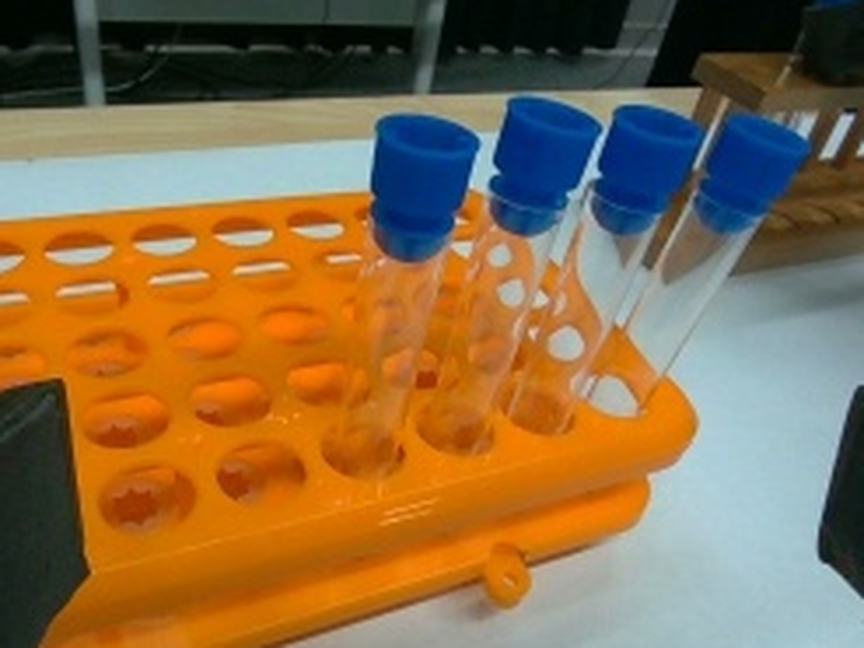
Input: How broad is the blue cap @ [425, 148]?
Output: about 1.4 cm
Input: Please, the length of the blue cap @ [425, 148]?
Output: about 2.3 cm
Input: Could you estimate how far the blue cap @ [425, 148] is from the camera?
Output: about 12.0 cm
